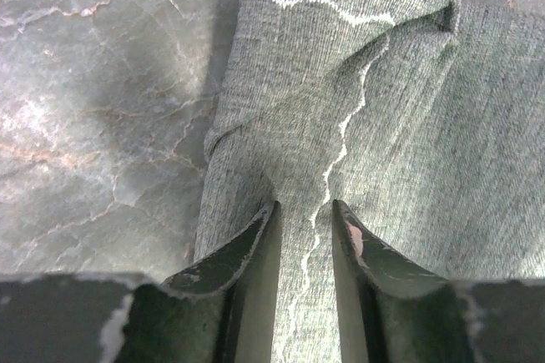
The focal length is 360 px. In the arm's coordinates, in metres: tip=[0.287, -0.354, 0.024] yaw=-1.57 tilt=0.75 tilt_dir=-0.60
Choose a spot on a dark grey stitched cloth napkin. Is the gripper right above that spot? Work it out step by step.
Dark grey stitched cloth napkin: pixel (422, 106)
Where the gripper would land: (298, 204)
Offset right in the image ≈ 0.048 m
Offset up in the image ≈ 0.041 m
Image right, in the arm's axes = (cos(yaw), sin(yaw)) = (cos(-1.57), sin(-1.57)) = (0.001, -1.000)
Image up, in the arm's axes = (-sin(yaw), cos(yaw)) = (1.000, 0.001)
Move = offset right · image right + offset up · image up = 0.048 · (0.001, -1.000) + 0.041 · (1.000, 0.001) = (0.041, -0.048) m
Target = tip + move = (0.287, -0.354) + (0.041, -0.048) = (0.328, -0.402) m
Distance to move = √(0.041² + (-0.048)²) = 0.063 m
Lined up (within 0.02 m)? 0.063 ≥ 0.02, so no
